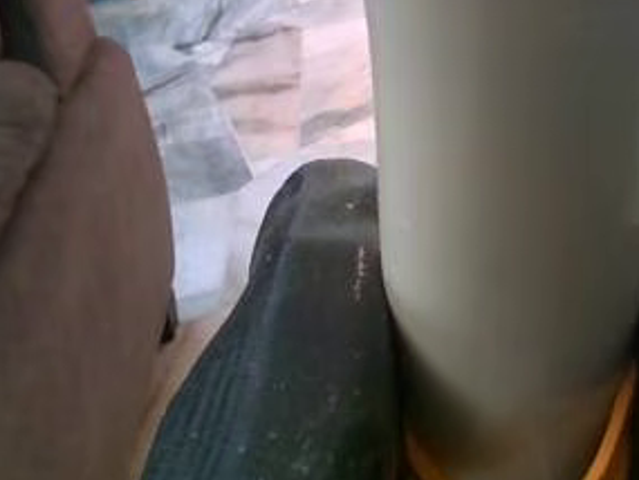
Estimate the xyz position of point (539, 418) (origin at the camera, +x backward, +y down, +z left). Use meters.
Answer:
(-0.068, 0.013, -0.016)

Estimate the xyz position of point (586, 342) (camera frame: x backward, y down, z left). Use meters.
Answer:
(-0.063, 0.007, -0.019)

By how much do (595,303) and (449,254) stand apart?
11 millimetres

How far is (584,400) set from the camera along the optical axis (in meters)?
0.067

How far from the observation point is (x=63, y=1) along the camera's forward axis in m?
1.077

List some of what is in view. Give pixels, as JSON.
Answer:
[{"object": "cream broom handle", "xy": [525, 169]}]

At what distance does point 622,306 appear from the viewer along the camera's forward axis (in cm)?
6.3

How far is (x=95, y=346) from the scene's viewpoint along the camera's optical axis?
94.8 centimetres

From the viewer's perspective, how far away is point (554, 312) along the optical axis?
0.202ft

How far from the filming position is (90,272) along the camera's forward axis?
3.143 feet

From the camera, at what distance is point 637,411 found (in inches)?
2.57

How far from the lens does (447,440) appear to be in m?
0.072
